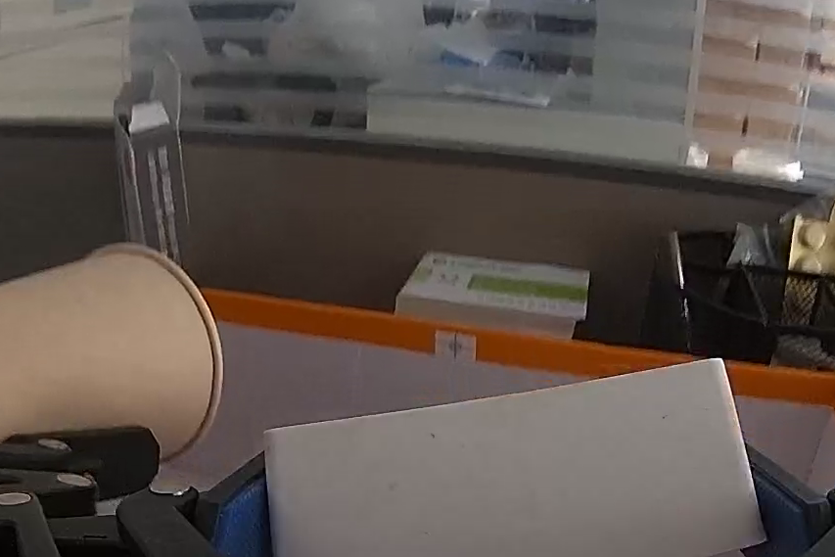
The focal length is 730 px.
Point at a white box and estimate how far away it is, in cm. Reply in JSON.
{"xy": [446, 288], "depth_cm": 36.8}
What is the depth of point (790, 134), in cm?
35.8
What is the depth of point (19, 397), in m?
0.14
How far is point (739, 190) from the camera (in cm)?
36.6
